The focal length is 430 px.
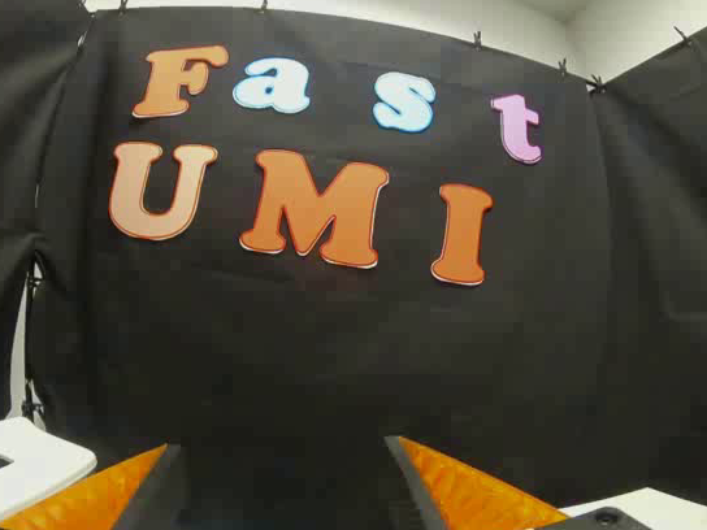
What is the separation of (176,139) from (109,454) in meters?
1.189

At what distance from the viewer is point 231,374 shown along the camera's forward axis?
1107mm

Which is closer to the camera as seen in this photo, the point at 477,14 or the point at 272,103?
the point at 272,103

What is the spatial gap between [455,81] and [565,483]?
5.286ft

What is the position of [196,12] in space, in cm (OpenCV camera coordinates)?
(-54.1, -110.7, 125.7)

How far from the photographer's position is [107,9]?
1.226 meters

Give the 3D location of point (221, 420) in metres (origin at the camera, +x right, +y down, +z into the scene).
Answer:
(-0.363, 0.508, 1.092)

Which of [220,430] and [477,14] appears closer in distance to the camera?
[220,430]

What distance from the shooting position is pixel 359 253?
1.174 m

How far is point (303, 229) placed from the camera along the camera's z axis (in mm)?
1168

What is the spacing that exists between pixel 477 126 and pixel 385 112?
1.003ft

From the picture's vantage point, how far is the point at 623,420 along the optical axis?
3.861 feet

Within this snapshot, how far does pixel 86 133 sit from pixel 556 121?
5.320ft

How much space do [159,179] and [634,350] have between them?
167.5 cm

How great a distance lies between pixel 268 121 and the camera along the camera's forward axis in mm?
1210

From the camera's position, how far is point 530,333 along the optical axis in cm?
119.7

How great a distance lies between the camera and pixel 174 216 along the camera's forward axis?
45.38 inches

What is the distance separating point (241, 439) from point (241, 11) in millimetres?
1670

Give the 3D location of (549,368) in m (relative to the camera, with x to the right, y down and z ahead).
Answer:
(0.617, 0.355, 1.191)

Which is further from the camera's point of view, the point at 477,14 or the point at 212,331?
the point at 477,14

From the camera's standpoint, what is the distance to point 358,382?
112.9 centimetres
